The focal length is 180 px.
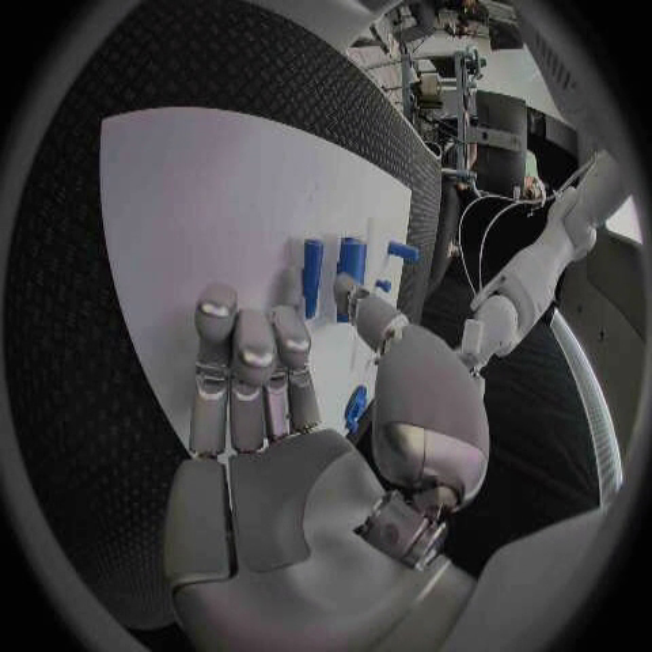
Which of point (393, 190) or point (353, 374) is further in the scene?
point (353, 374)

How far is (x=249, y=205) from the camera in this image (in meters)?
0.10

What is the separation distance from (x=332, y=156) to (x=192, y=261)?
124mm

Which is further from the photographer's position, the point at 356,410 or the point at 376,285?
the point at 356,410

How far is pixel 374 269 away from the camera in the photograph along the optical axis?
22.0 cm

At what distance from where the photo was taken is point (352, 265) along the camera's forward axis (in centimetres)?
14.2

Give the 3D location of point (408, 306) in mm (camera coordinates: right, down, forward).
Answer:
(225, -37, 438)

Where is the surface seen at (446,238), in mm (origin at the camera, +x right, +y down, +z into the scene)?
(904, -497, 1078)

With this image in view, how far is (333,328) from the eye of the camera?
194 mm

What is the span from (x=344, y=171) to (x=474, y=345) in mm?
293

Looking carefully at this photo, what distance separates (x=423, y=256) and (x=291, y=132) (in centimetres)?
46.5

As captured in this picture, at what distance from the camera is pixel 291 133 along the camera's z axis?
97mm

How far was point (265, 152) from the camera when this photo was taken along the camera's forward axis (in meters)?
0.09

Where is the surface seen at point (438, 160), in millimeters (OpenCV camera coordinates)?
(327, -365, 368)

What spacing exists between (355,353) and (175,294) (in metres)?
0.22

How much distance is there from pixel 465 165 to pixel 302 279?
124.2 centimetres

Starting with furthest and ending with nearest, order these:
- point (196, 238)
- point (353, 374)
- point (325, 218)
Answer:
point (353, 374), point (325, 218), point (196, 238)

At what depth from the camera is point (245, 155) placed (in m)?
0.08

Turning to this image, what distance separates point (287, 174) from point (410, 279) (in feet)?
1.23

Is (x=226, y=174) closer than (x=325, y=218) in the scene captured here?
Yes

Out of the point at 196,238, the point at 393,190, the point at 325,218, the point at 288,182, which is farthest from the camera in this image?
the point at 393,190

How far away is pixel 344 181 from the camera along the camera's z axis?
14.5cm

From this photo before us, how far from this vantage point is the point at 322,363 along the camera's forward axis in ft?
0.65
